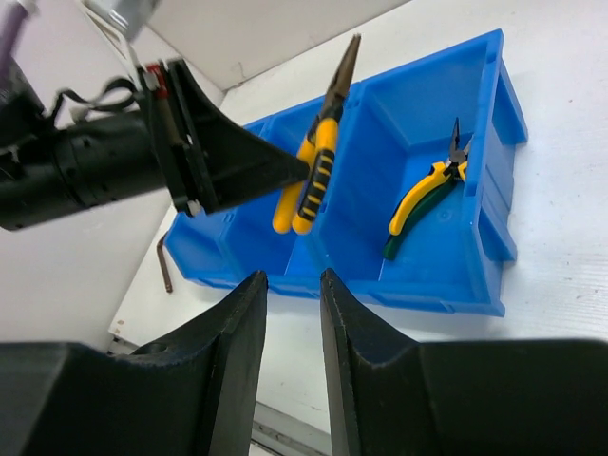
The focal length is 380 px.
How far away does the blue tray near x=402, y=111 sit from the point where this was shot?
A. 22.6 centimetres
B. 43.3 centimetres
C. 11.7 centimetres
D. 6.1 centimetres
B. 43.3 centimetres
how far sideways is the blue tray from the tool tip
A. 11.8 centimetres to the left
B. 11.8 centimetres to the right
B. 11.8 centimetres to the right
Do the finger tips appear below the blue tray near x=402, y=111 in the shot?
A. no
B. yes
B. yes
